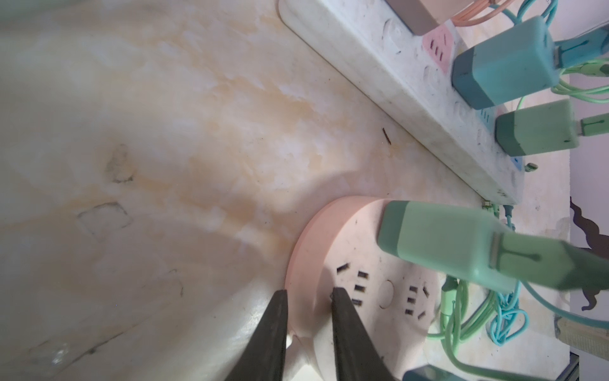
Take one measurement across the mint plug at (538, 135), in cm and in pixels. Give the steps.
Real size ≈ 4.2 cm
Opposite edges: (532, 106), (542, 152)
Size in the image = √((542 − 532)² + (152 − 106)²) = 47 px
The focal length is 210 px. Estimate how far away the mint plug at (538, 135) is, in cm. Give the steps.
Distance from the camera = focal length × real size ÷ size in the image = 210 × 4.2 ÷ 47 = 18.8 cm
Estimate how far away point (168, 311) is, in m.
0.089
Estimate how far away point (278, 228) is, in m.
0.115
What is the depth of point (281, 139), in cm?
11.7
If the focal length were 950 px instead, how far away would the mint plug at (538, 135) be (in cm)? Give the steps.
Distance from the camera = focal length × real size ÷ size in the image = 950 × 4.2 ÷ 47 = 84.9 cm
